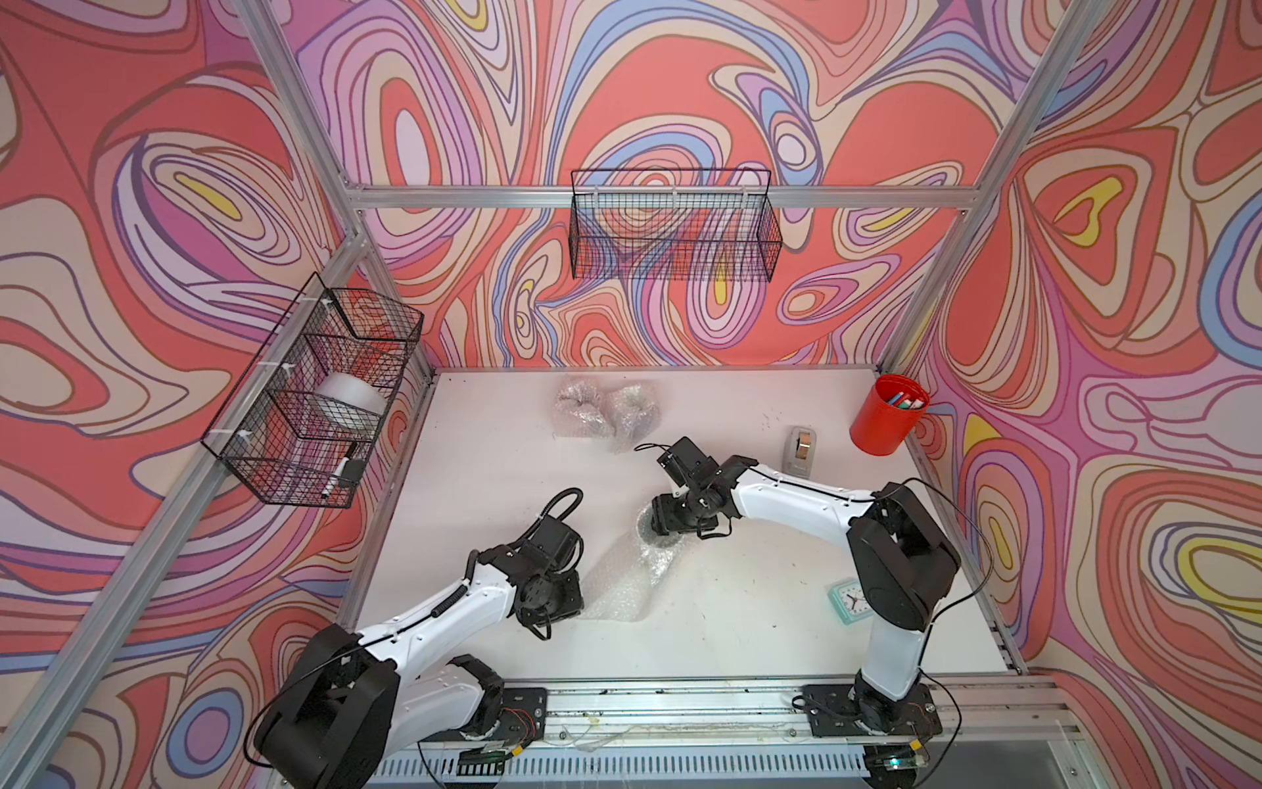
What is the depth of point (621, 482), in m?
1.012
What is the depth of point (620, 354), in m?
1.238
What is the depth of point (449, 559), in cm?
58.5
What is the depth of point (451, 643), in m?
0.513
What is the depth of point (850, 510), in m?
0.528
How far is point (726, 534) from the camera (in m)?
0.745
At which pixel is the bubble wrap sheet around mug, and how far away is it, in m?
(583, 409), 1.013 m
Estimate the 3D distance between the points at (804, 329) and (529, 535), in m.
0.840
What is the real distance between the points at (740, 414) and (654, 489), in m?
0.294
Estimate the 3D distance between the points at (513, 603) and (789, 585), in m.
0.525
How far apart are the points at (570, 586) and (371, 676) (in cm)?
38.1
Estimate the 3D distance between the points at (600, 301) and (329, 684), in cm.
86.4
